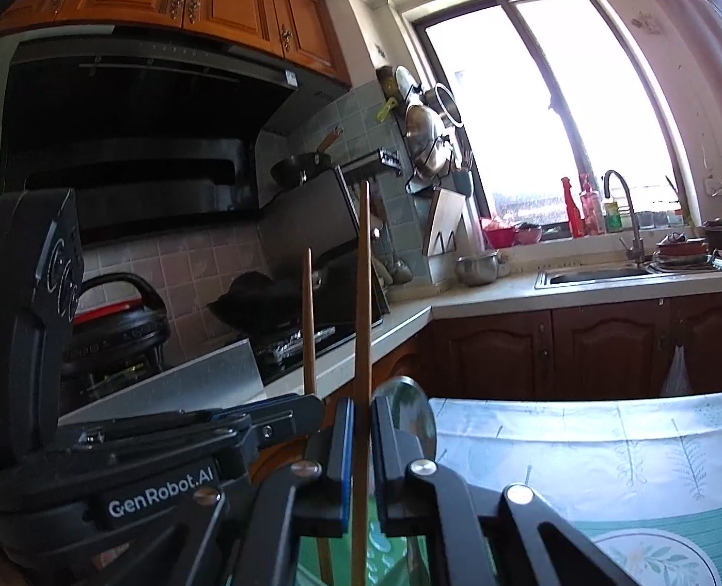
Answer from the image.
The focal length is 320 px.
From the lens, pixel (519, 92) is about 137 centimetres away.
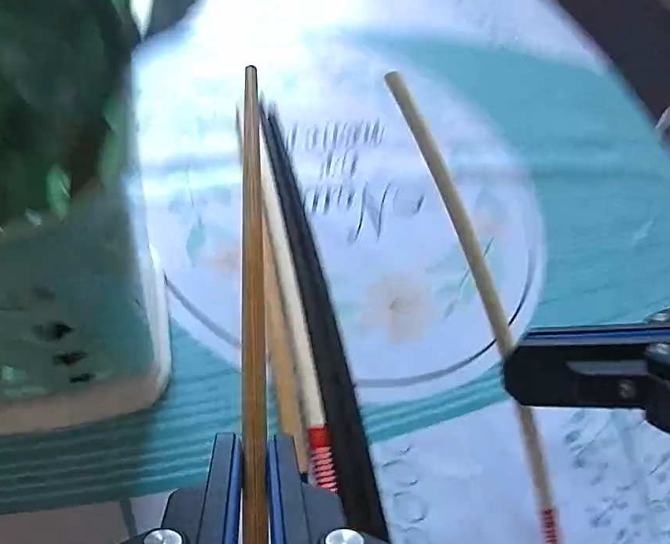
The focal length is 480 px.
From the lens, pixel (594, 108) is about 32 centimetres away.
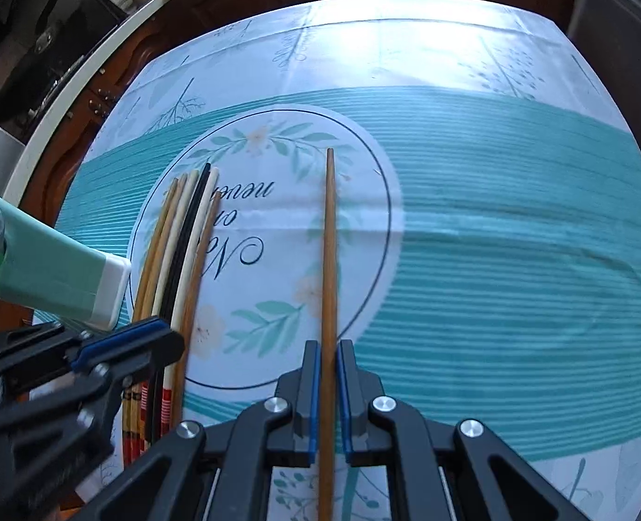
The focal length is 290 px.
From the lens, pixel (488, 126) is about 13 centimetres away.
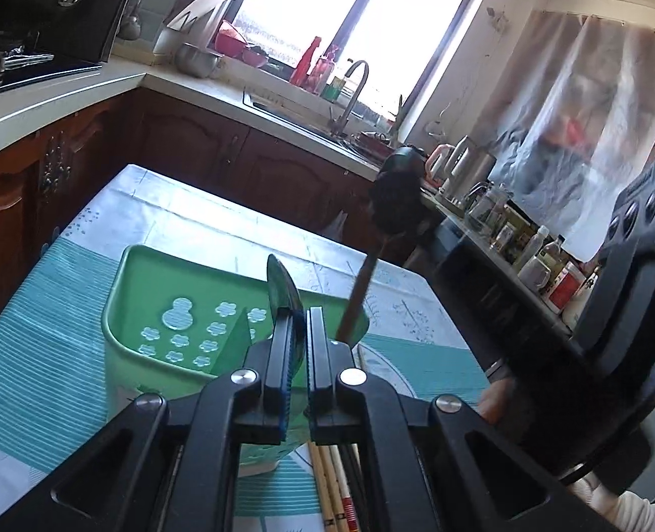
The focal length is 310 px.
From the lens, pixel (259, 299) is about 18 centimetres away.
